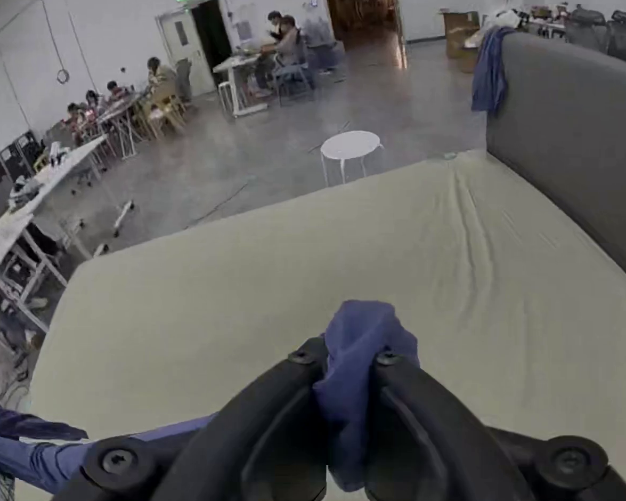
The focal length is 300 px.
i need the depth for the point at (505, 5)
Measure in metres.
4.303 metres.
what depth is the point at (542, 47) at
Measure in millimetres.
555 millimetres.
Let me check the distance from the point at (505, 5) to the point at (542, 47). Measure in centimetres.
715.1 centimetres.
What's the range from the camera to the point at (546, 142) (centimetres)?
70.9 centimetres.
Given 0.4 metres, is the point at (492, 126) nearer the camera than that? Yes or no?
No.
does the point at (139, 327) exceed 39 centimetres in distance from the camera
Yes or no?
Yes.
